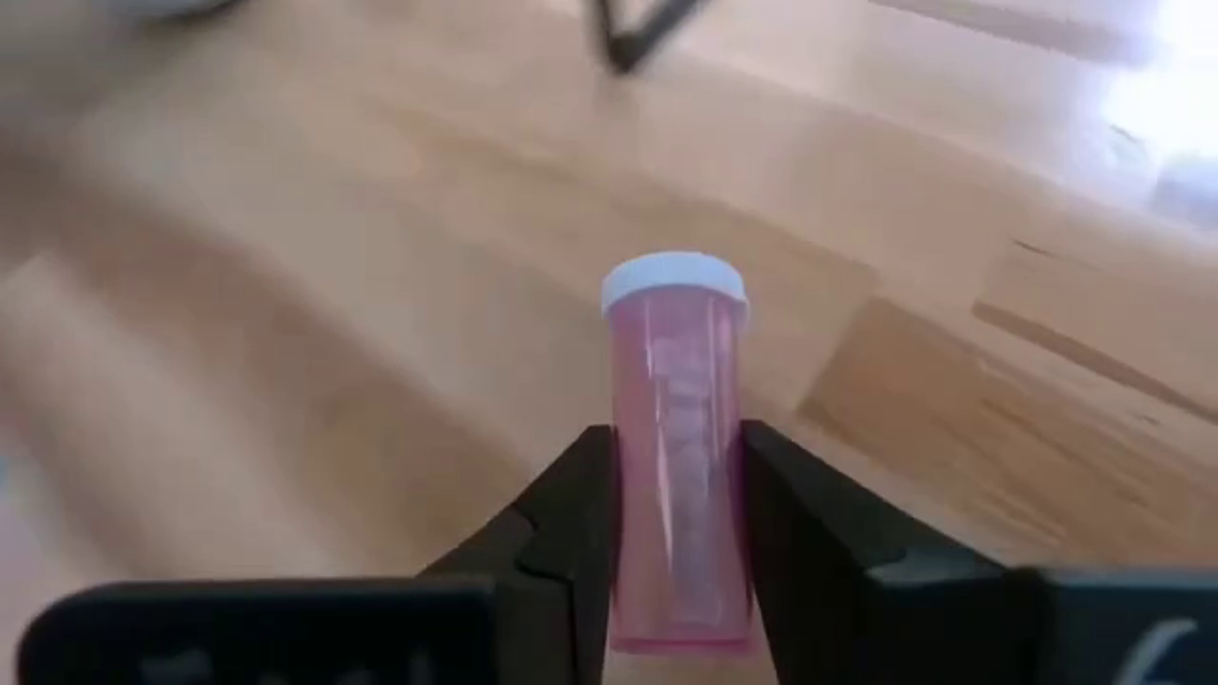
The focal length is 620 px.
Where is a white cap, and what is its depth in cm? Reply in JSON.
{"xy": [657, 269], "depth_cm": 10.5}
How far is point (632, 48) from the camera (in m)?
0.202
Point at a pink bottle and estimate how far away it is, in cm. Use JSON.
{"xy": [674, 303], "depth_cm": 10.4}
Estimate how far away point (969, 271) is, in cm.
14.9
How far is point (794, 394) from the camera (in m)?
0.144
